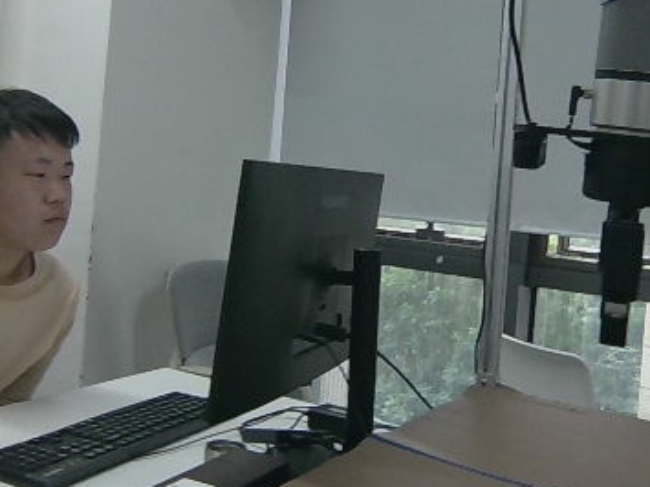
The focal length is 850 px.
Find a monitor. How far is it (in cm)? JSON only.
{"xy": [304, 218], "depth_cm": 115.4}
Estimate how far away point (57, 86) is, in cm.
229.6
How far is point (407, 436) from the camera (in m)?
1.110
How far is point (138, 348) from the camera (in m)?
2.437
